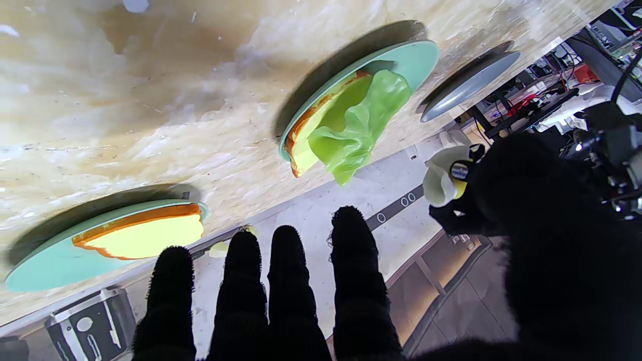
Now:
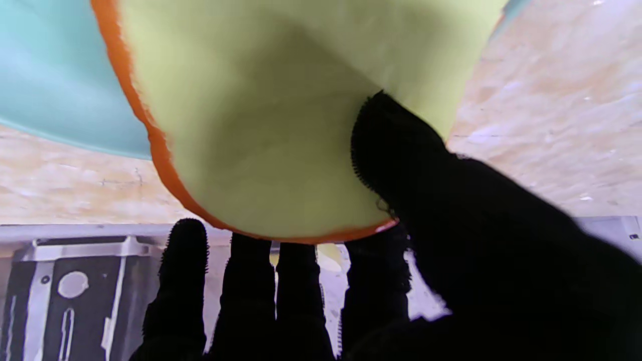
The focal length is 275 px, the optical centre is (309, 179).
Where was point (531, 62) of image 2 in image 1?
[243, 181]
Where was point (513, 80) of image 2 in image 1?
[243, 184]
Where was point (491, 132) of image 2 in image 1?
[258, 187]
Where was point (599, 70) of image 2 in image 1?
[274, 169]
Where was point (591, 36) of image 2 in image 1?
[255, 173]
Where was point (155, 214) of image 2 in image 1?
[112, 273]
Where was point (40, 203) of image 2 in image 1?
[52, 295]
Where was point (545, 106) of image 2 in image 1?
[269, 177]
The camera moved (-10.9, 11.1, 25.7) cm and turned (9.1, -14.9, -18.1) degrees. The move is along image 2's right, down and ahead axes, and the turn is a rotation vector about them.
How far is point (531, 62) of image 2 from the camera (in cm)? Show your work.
Match in image 1: (243, 181)
Lens distortion: small
Corrected for the turn = (243, 181) rotated by (-9.1, 14.9, 18.1) degrees = (310, 215)
Disparity in x = 310 - 531 = -221 px
Pixels from centre = 310 - 309 = 1 px
Depth = (focal length * move right - pixels from centre * move ahead) / disparity = (275 * (-10.9) - 1 * 25.7) / (-221) = (-2997.5 - 25.7) / (-221) = -3023.2 / (-221) = 13.7 cm
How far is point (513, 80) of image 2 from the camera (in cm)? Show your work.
Match in image 1: (243, 184)
Lens distortion: small
Corrected for the turn = (243, 184) rotated by (-9.1, 14.9, 18.1) degrees = (309, 218)
Disparity in x = 309 - 513 = -204 px
Pixels from centre = 309 - 309 = 0 px
Depth = (focal length * move right - pixels from centre * move ahead) / disparity = (275 * (-10.9) - 0 * 25.7) / (-204) = (-2997.5 - 0) / (-204) = -2997.5 / (-204) = 14.7 cm
